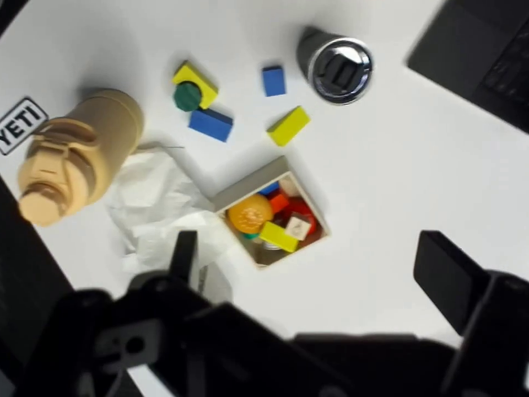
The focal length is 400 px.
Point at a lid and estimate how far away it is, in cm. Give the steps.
Pixel: (340, 68)
Opposite edges: (319, 47), (363, 92)
Size in pixels = √((363 − 319)² + (92 − 47)²) = 63 px
Actual size ≈ 7.3 cm
Distance from the camera = focal length × actual size ÷ size in pixels = 400 × 7.3 ÷ 63 = 46.3 cm
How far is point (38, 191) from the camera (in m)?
0.374
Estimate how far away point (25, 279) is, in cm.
173.7
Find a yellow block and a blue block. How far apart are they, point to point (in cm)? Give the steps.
Yellow block: at (286, 128), depth ≈ 59.6 cm
Blue block: at (210, 122), depth ≈ 57.6 cm
Offset in the image plane ≈ 11.0 cm
Depth offset = 59.6 − 57.6 = 2.0 cm
Distance = √(offset in the image plane² + depth offset²) = √(11.0² + 2.0²) = 11.2 cm
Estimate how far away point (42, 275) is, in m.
1.728
